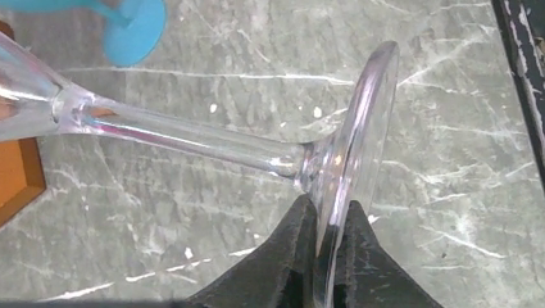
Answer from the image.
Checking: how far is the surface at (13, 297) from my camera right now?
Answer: That's 0.519 meters.
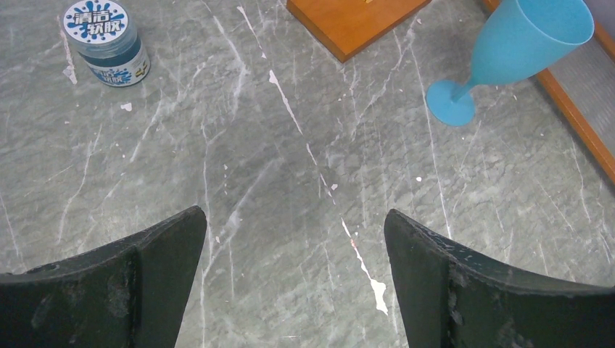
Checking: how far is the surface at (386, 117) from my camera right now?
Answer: That's 0.418 meters.
